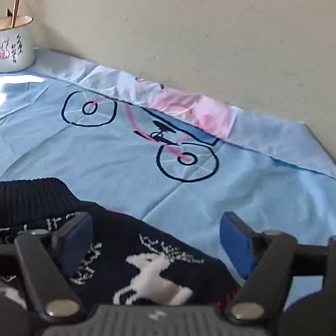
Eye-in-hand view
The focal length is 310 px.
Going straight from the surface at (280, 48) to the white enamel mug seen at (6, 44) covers 426 mm.
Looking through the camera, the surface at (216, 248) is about 256 mm away.
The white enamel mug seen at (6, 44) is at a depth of 446 mm.
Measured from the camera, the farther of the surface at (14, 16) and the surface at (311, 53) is the surface at (14, 16).
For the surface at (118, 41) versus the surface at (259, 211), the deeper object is the surface at (118, 41).
